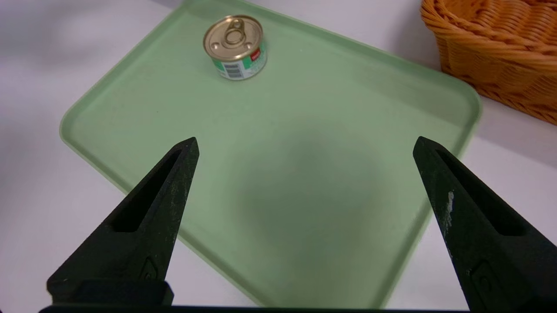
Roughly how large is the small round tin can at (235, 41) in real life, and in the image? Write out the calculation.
Real size ≈ 7.3 cm
Opposite edges: (221, 19), (255, 73)
Size in pixels = √((255 - 221)² + (73 - 19)²) = 64 px
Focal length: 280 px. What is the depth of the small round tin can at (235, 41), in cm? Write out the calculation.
Depth = focal length × real size / size in pixels = 280 × 7.3 / 64 = 31.9 cm
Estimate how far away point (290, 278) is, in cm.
22.7
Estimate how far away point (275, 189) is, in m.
0.260
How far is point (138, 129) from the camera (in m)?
0.314
